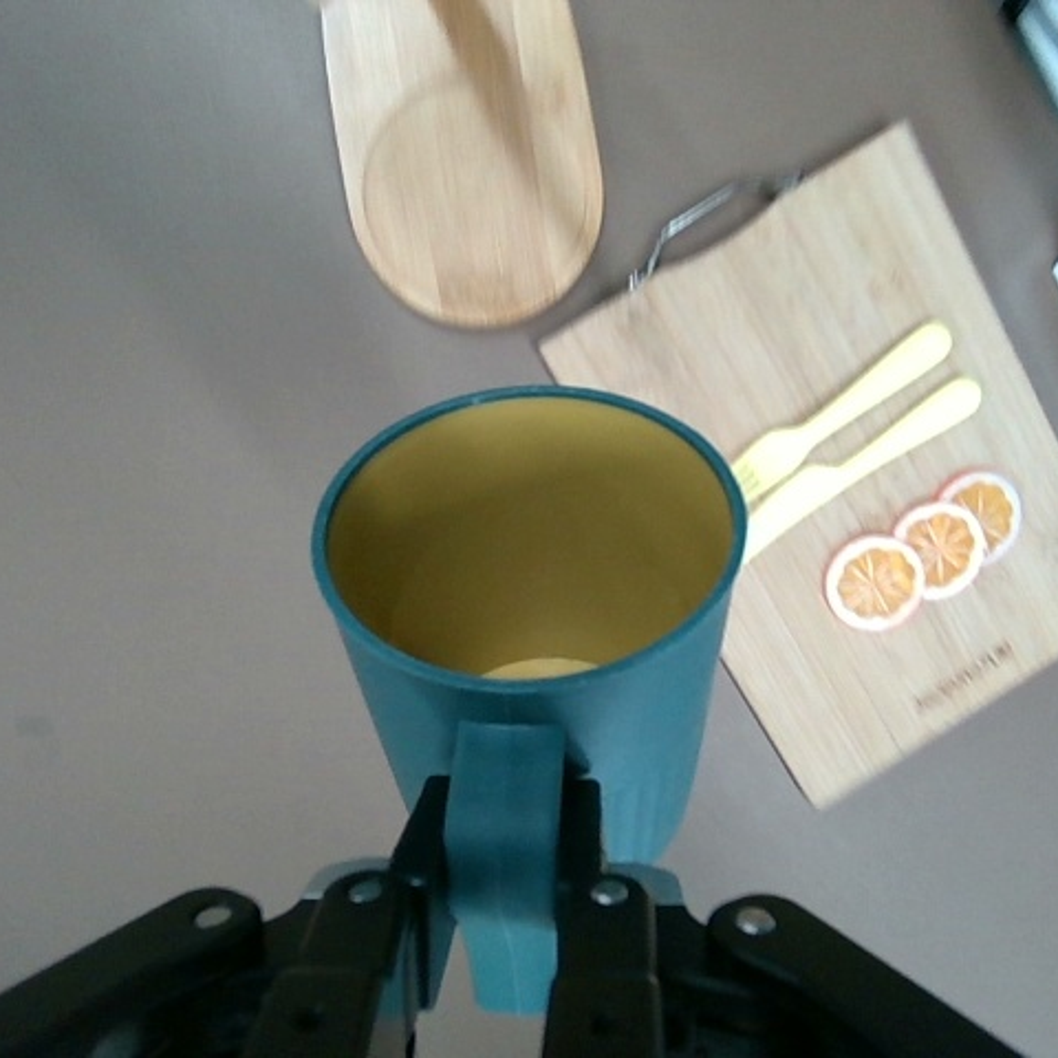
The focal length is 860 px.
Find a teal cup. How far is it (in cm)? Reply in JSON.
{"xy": [527, 549], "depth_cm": 20.7}
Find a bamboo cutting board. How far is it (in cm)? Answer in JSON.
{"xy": [743, 336], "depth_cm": 47.7}
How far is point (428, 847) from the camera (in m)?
0.14
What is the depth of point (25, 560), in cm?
47.0
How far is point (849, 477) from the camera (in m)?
0.49
